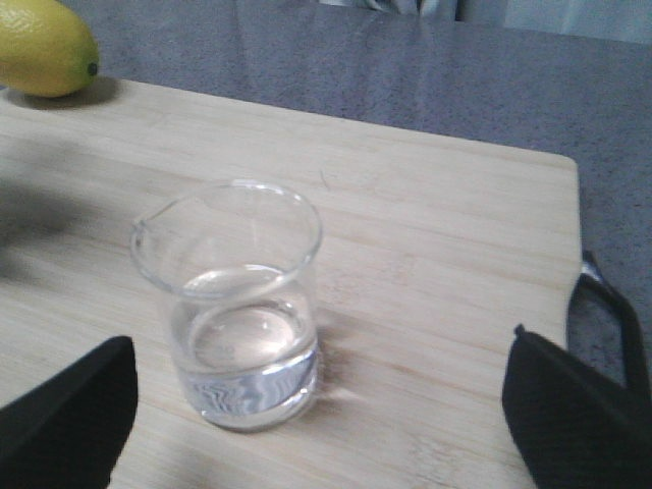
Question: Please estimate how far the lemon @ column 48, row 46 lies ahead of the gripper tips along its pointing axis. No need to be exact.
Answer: 22 centimetres

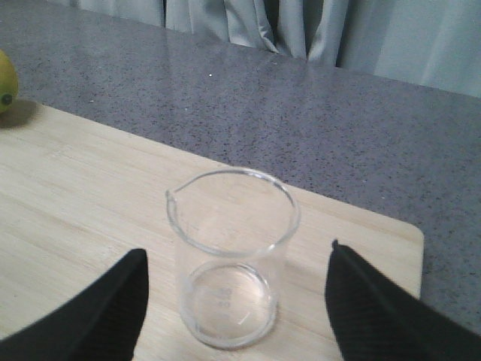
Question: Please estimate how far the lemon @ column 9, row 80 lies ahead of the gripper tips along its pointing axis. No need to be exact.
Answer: 18 centimetres

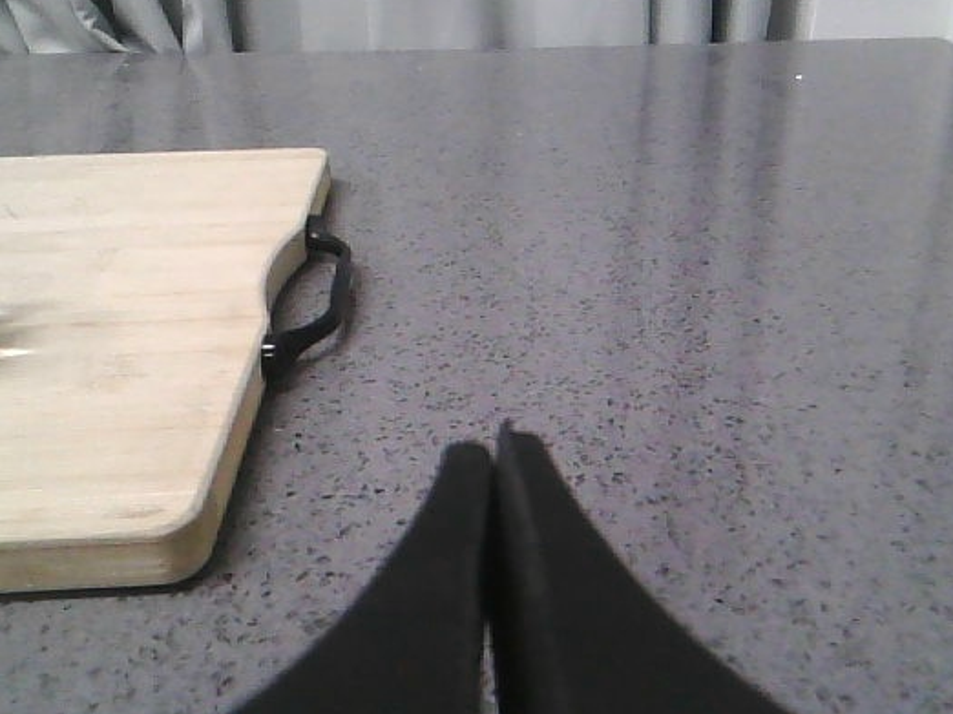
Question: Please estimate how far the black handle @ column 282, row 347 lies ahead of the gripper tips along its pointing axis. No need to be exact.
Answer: 16 centimetres

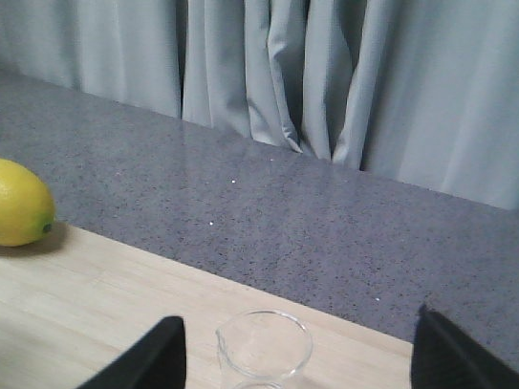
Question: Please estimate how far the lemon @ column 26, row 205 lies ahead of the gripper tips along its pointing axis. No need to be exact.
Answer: 24 centimetres

